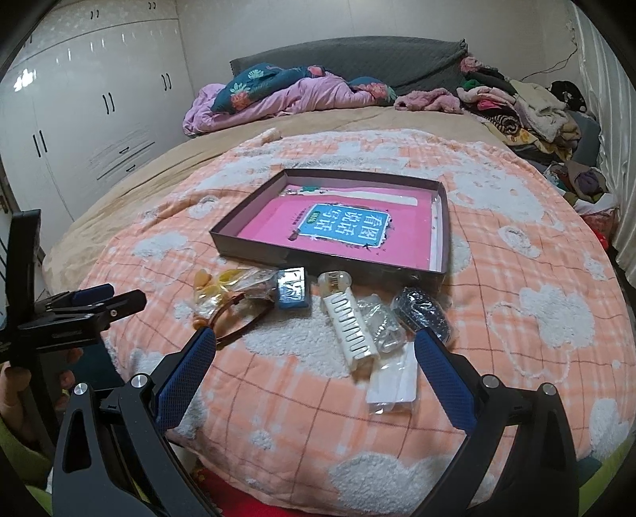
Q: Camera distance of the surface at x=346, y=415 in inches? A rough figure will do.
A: 7 inches
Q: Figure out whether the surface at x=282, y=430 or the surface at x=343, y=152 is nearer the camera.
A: The surface at x=282, y=430
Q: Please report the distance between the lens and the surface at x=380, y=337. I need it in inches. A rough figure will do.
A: 8 inches
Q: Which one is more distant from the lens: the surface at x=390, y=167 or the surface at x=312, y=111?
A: The surface at x=312, y=111
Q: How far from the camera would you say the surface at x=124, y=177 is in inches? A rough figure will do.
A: 66 inches
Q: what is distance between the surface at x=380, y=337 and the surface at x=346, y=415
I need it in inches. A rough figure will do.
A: 3 inches
